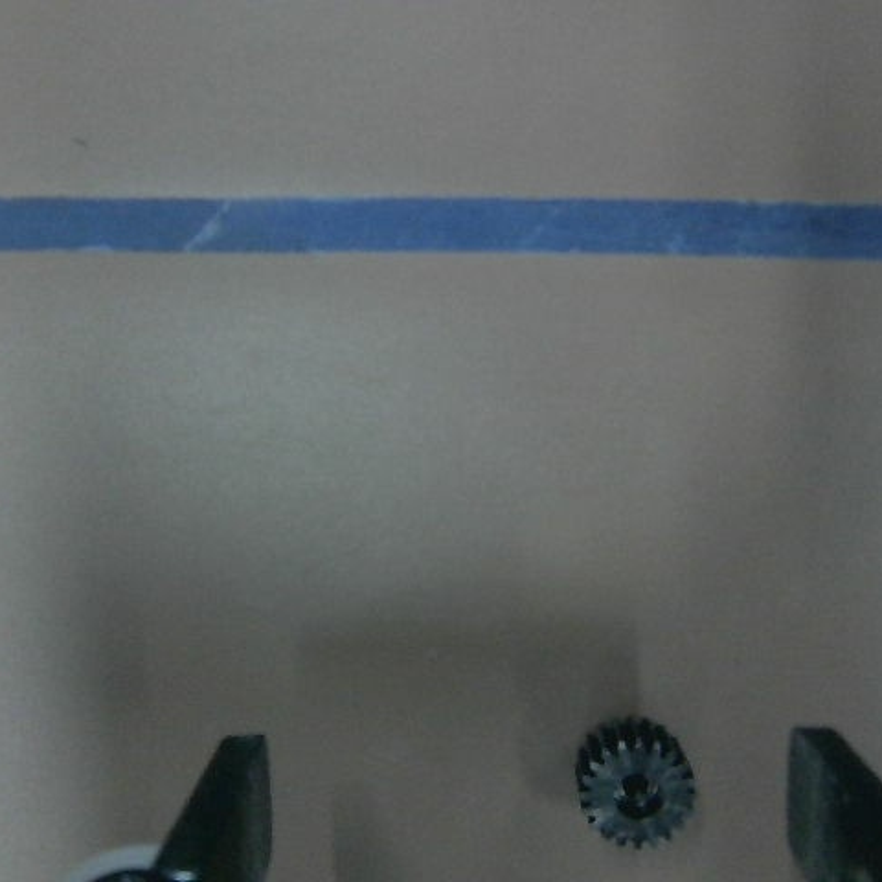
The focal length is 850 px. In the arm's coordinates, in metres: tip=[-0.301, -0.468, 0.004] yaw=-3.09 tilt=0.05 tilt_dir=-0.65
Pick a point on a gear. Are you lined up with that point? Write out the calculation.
Gear: pixel (633, 772)
Going straight down, the gripper lands at: (521, 728)
Gap right in the picture ≈ 0.021 m
Gap up in the picture ≈ -0.006 m
Picture right, in the arm's axes = (cos(yaw), sin(yaw)) = (cos(-3.09), sin(-3.09)) = (-0.999, -0.052)
Picture up, in the arm's axes = (-sin(yaw), cos(yaw)) = (0.052, -0.999)
Move = gap right × picture right + gap up × picture up = 0.021 × (-0.999, -0.052) + (-0.006) × (0.052, -0.999) = (-0.021, 0.005) m
New position = tip + move = (-0.301, -0.468) + (-0.021, 0.005) = (-0.322, -0.463) m
Length of the move = √((-0.021)² + 0.005²) = 0.022 m
Lined up (within 0.02 m)? 0.022 ≥ 0.02, so no
